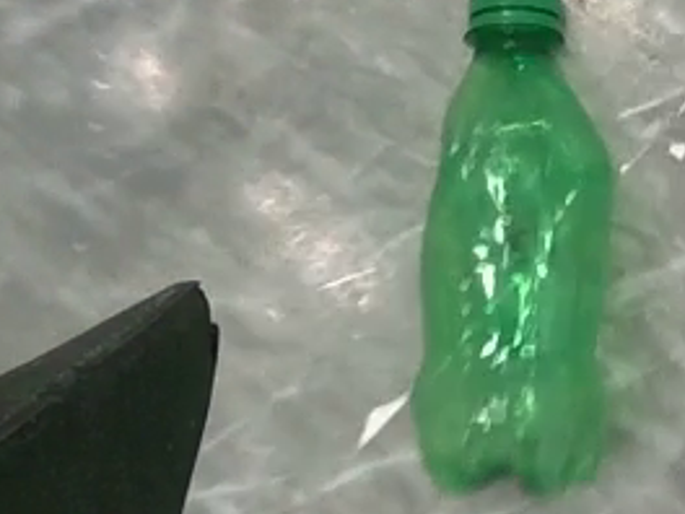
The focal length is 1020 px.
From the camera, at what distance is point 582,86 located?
33.6 cm

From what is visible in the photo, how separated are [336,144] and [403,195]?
3.0 cm

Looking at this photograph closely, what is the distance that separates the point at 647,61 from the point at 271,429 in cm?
18.6

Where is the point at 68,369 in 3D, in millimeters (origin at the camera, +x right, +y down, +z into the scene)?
(-28, 12, 114)

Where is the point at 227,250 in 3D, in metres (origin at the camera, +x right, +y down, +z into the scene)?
(-0.040, -0.003, 0.377)

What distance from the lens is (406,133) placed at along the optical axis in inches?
13.94

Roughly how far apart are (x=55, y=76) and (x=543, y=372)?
21.2 cm

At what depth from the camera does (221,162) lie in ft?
1.227

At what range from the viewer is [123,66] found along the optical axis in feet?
1.250

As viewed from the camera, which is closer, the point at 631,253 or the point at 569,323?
the point at 569,323

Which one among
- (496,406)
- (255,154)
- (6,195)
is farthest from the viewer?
(6,195)

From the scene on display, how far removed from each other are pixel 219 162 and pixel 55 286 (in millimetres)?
79

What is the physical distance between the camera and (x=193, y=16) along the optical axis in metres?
0.372

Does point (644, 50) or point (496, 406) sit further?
point (644, 50)

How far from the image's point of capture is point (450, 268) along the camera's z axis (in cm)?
30.9

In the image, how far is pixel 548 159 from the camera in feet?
1.004

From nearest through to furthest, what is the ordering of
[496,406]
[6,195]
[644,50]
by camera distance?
[496,406] < [644,50] < [6,195]

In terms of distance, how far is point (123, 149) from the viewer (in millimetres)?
384

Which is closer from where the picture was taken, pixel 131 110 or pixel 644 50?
pixel 644 50

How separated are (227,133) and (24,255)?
0.299 feet

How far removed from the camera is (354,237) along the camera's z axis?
1.190ft

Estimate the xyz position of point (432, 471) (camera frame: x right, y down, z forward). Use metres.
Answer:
(0.027, 0.063, 0.307)
